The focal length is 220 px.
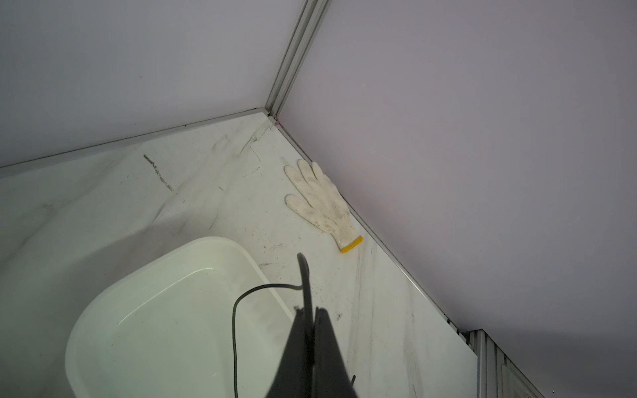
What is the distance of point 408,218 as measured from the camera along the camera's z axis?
0.524m

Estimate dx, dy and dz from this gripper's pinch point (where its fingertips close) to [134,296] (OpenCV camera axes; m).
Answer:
(-0.186, 0.047, 0.139)

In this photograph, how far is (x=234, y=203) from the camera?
14.86 inches

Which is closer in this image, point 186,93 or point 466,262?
point 186,93

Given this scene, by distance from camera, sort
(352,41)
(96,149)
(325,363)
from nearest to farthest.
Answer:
(325,363)
(96,149)
(352,41)

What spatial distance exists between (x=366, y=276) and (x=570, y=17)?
450 millimetres

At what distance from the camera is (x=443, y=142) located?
0.419m

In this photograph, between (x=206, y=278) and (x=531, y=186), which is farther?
(x=531, y=186)

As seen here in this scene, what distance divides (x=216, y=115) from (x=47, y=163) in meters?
0.270

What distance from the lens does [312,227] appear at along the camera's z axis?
436 mm

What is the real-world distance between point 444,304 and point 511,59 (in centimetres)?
50.4

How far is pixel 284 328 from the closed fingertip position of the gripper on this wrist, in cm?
20.8

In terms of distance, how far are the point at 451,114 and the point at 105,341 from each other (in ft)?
1.812

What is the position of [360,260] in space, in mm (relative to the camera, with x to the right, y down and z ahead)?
(97, 122, 454)

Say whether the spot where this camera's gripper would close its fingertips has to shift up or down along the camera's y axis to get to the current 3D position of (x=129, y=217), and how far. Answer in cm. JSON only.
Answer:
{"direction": "up", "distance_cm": 2.5}

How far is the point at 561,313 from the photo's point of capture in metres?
0.425

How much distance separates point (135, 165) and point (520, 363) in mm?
863

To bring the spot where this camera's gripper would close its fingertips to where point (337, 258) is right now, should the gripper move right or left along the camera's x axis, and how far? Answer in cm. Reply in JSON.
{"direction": "right", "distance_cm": 4.9}

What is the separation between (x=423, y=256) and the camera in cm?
54.1

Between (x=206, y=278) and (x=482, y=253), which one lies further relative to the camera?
(x=482, y=253)

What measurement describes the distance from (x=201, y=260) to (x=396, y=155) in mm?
407

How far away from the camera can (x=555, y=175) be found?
351 mm

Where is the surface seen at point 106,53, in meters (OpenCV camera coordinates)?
(-0.243, -0.157, 0.263)

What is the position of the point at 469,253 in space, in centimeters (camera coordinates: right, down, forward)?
(33.5, 11.4, 47.7)

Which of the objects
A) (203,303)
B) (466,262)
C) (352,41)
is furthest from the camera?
(466,262)

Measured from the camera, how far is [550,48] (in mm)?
303

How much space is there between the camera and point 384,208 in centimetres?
54.7
